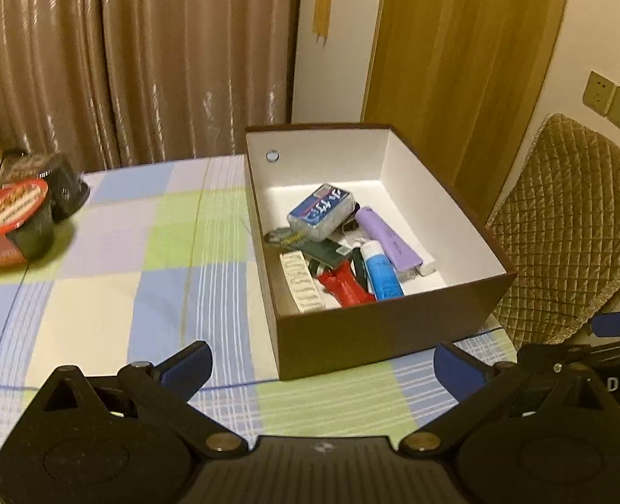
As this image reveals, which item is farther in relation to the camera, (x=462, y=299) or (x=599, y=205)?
(x=599, y=205)

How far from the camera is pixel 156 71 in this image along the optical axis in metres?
1.18

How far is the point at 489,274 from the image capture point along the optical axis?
0.34 metres

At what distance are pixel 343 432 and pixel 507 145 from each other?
0.87 meters

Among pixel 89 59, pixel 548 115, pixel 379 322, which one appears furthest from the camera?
pixel 89 59

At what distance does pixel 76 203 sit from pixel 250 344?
41.7 centimetres

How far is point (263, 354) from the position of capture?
1.149 ft

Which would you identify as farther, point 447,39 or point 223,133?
point 223,133

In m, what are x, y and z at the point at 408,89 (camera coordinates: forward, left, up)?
(0.643, -0.205, 0.348)

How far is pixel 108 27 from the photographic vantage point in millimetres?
951

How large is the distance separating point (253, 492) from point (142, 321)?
37.3 cm

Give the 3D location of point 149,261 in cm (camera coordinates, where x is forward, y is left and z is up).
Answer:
(43.1, 22.1, -1.2)

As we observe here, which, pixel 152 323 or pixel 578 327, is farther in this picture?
pixel 578 327

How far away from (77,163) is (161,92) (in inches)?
21.27

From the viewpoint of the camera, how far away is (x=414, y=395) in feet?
1.05

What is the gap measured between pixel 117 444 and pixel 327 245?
39.3cm

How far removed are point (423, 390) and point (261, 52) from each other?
4.469 feet

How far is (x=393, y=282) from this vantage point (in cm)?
39.6

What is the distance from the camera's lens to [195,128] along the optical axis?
4.720 ft

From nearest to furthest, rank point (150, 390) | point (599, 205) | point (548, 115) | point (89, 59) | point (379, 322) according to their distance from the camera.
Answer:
point (150, 390) → point (379, 322) → point (599, 205) → point (548, 115) → point (89, 59)

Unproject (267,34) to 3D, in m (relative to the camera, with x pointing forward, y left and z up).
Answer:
(1.167, 0.182, 0.882)

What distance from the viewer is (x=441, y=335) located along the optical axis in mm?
344

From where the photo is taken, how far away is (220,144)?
1.51 m
